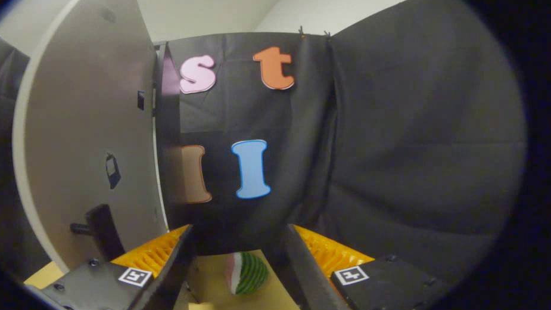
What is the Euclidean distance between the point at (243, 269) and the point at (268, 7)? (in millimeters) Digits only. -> 2202
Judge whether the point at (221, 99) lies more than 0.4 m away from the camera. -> yes
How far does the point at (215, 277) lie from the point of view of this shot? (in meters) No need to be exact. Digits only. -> 0.64
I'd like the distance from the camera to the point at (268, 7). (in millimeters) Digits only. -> 1327
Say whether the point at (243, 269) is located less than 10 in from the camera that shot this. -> no
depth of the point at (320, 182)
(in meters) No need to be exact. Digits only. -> 0.94
